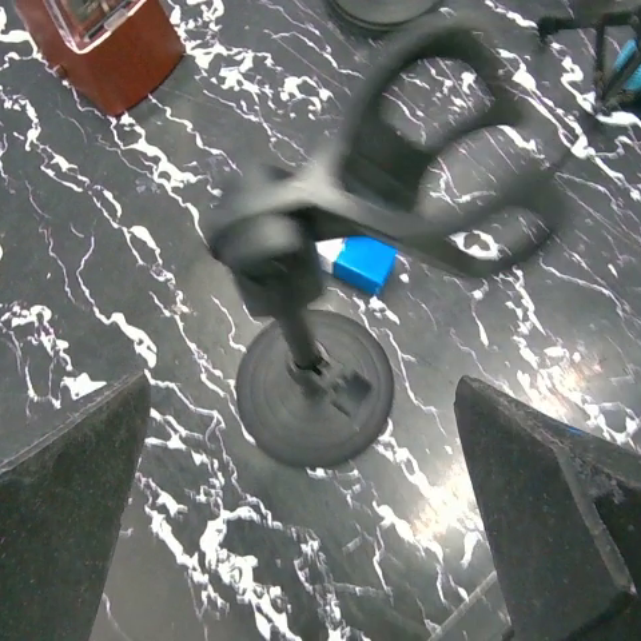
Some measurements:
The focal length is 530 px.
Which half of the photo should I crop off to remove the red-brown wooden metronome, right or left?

left

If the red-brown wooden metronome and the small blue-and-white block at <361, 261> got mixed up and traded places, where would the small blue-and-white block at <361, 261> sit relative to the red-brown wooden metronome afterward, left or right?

left

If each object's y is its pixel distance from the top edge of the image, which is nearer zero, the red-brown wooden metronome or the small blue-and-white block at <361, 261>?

the red-brown wooden metronome

